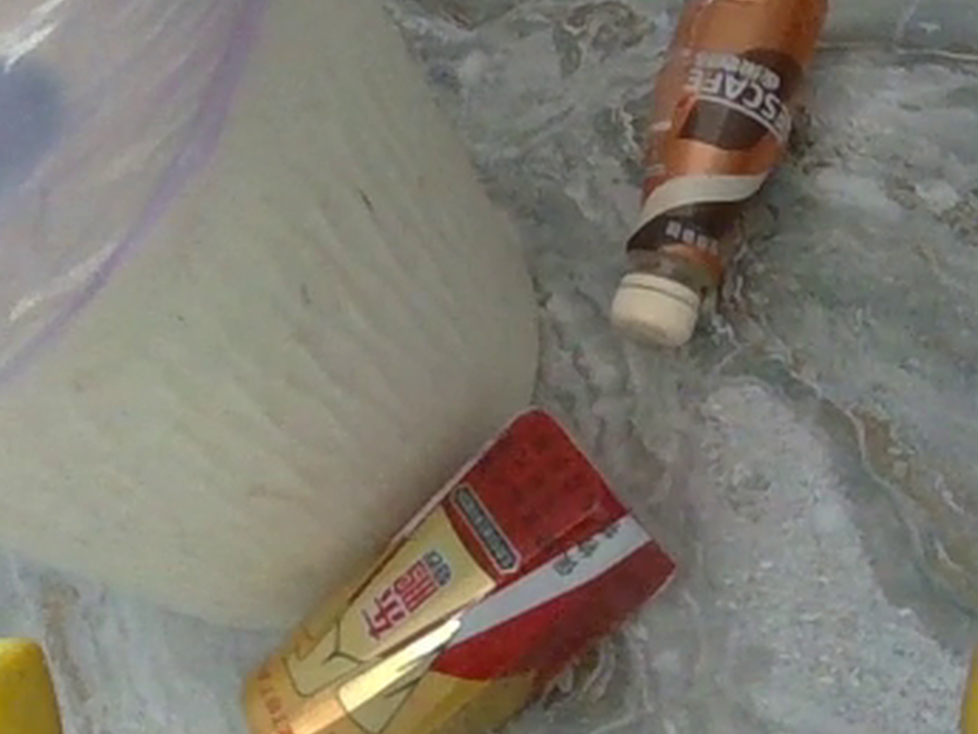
- If a person looks straight into the lens, is the red-label bottle at (440,639) on their right side relative to the brown-label bottle at (724,114)?
a. no b. yes
- b. yes
- Scanning upward from the bottom edge of the image, which of the red-label bottle at (440,639) or the brown-label bottle at (724,114) do you hit first?
a. the brown-label bottle b. the red-label bottle
- b. the red-label bottle
- In the horizontal range covered by the red-label bottle at (440,639) and the brown-label bottle at (724,114), is the red-label bottle at (440,639) at the left or right end?
a. left b. right
- a. left
